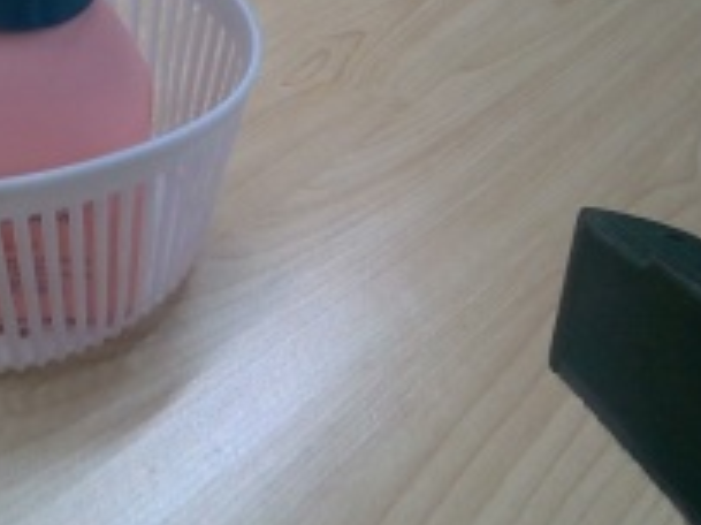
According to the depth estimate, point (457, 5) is 40.8 cm from the camera.
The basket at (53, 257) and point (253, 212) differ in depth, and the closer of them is the basket at (53, 257).
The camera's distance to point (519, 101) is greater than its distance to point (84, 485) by 15.4 cm.
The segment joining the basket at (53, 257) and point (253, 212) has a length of 11.7 cm.
